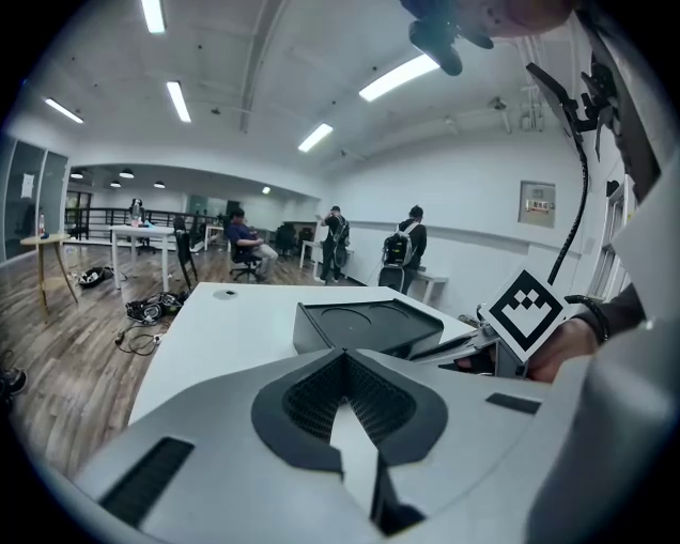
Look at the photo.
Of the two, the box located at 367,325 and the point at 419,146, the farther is the point at 419,146.
